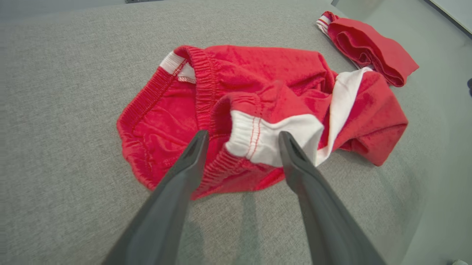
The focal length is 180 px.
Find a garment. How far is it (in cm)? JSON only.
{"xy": [246, 93], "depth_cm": 10.7}
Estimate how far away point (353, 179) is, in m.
0.199
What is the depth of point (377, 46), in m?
0.278
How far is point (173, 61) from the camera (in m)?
0.161
